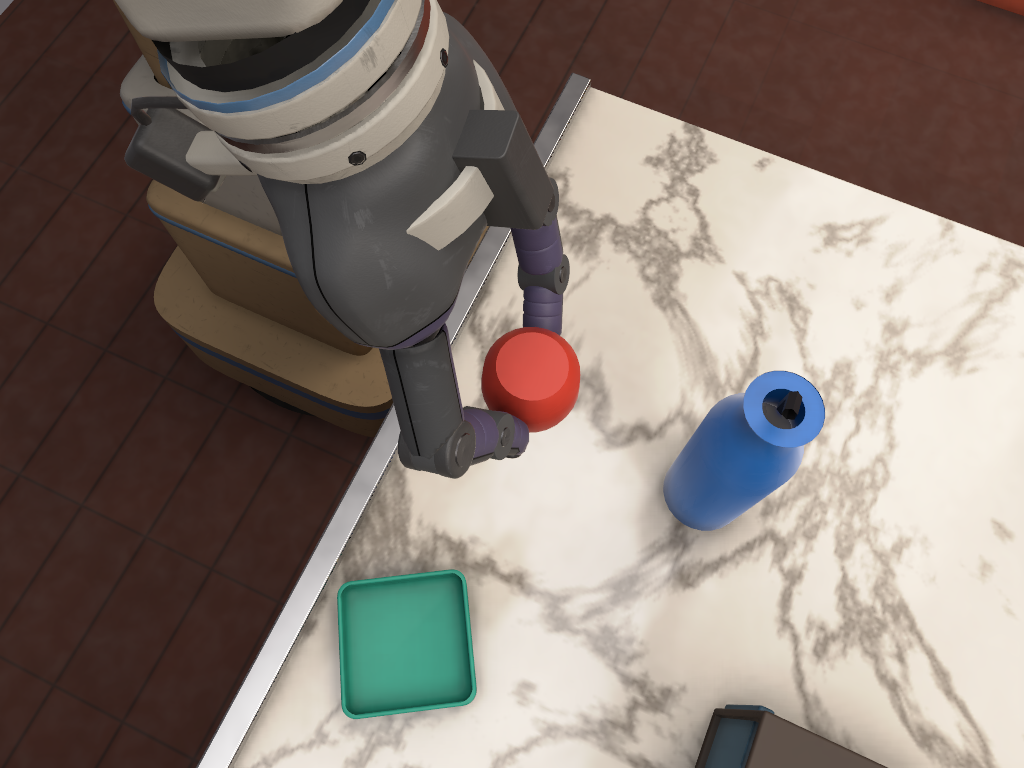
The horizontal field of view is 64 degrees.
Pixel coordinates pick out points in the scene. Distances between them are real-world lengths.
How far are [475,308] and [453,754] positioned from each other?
333 mm

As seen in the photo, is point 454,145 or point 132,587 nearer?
point 454,145

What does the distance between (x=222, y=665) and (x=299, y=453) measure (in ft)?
1.291

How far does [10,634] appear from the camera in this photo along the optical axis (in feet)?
4.683

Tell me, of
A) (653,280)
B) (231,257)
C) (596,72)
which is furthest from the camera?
(596,72)

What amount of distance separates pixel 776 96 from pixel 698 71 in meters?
0.187

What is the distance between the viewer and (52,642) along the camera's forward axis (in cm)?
142.3

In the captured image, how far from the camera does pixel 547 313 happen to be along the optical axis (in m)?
0.324

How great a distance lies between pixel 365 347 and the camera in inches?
54.69

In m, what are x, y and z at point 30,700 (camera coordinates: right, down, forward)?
(-0.820, 0.539, 1.389)

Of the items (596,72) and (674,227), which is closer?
(674,227)

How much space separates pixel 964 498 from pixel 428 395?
52.7 centimetres

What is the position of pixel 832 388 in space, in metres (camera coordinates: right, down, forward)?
(0.254, 0.004, 0.645)

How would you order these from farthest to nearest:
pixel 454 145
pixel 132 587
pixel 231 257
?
pixel 132 587
pixel 231 257
pixel 454 145

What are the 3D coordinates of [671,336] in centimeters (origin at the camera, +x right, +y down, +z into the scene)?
(12.9, -3.8, 66.0)

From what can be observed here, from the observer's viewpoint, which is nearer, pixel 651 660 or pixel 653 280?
pixel 651 660

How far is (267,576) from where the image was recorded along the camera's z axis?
4.818 feet

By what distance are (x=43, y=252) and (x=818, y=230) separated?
1599 mm

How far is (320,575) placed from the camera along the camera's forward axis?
0.579 metres

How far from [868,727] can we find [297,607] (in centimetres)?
40.1

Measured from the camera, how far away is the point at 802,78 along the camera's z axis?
6.193ft

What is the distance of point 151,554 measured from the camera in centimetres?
148.0

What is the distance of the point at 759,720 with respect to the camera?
0.466 meters
